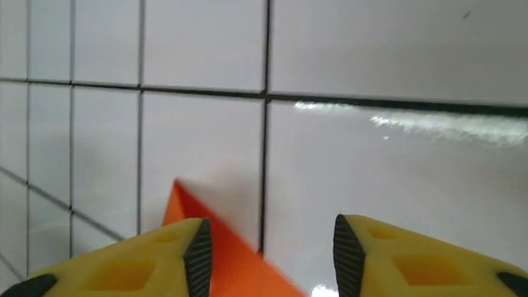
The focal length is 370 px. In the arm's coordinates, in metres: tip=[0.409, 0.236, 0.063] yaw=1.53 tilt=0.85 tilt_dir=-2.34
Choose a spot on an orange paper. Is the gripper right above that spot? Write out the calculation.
Orange paper: pixel (249, 290)
Going straight down, the gripper lands at: (366, 200)
Error right in the picture ≈ -0.059 m
Error up in the picture ≈ -0.047 m
Picture right, in the arm's axes = (cos(yaw), sin(yaw)) = (cos(1.53), sin(1.53)) = (0.041, 0.999)
Picture up, in the arm's axes = (-sin(yaw), cos(yaw)) = (-0.999, 0.041)
Move = error right × picture right + error up × picture up = -0.059 × (0.041, 0.999) + (-0.047) × (-0.999, 0.041) = (0.045, -0.061) m
Goal = tip + move = (0.409, 0.236) + (0.045, -0.061) = (0.454, 0.175) m
Distance to move = √(0.045² + (-0.061)²) = 0.076 m
Lined up (within 0.02 m)? 0.076 ≥ 0.02, so no
